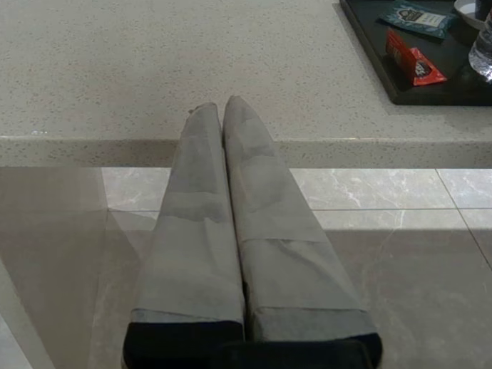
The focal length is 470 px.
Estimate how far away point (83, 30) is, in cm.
57.8
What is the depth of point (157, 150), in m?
0.44
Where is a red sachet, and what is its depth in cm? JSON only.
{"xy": [423, 73], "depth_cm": 50.8}
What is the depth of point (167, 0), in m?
0.65
